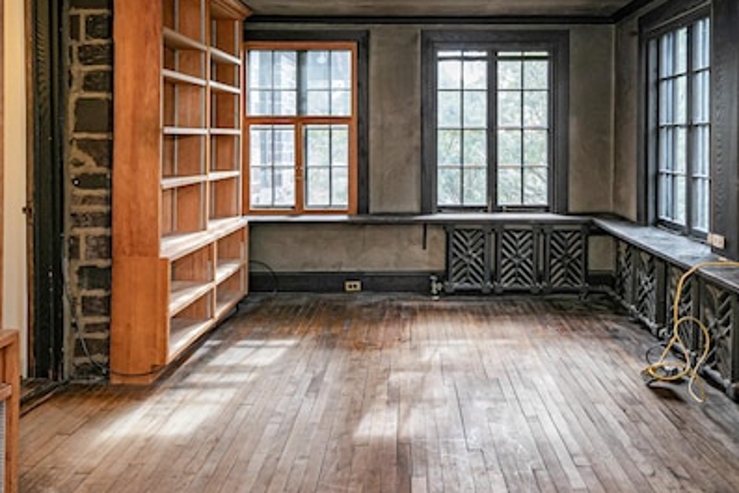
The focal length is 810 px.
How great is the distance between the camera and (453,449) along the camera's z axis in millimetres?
4016

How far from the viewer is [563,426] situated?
4.30m

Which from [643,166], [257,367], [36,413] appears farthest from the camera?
[643,166]

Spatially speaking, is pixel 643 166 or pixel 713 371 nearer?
pixel 713 371

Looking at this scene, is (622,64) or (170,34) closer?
(170,34)

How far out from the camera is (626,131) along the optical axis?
25.3 ft

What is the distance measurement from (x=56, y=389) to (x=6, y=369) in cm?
205

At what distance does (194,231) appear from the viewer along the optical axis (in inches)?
248

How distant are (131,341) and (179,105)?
6.73ft

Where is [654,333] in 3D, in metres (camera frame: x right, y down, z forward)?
(2.22, 0.68, 6.26)

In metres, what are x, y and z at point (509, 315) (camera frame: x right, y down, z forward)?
(1.24, 0.61, 7.17)

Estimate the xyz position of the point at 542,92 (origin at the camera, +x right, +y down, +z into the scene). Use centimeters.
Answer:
(177, -158, 818)

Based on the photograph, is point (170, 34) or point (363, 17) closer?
point (170, 34)

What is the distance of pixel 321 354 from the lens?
5.91 meters

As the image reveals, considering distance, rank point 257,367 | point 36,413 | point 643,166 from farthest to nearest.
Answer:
point 643,166 > point 257,367 > point 36,413

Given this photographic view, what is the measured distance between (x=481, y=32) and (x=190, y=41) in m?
3.33

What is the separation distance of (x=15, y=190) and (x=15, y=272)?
52cm

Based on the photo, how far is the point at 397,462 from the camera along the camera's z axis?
387 centimetres

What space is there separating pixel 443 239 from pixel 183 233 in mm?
2892

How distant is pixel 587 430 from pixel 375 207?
4.37m

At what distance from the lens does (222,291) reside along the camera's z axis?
755 centimetres

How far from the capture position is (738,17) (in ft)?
16.4

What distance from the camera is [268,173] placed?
27.3 feet
